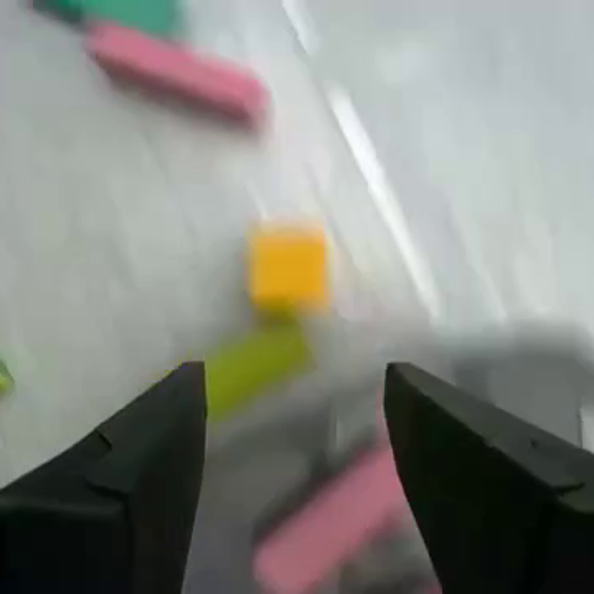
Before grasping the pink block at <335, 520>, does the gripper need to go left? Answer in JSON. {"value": false}
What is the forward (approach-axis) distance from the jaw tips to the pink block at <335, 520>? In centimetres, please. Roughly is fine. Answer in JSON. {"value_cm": 8}
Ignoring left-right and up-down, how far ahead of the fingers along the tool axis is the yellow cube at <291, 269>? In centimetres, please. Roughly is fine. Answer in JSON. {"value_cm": 11}
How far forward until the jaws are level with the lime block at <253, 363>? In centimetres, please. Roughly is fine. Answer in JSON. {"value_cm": 11}
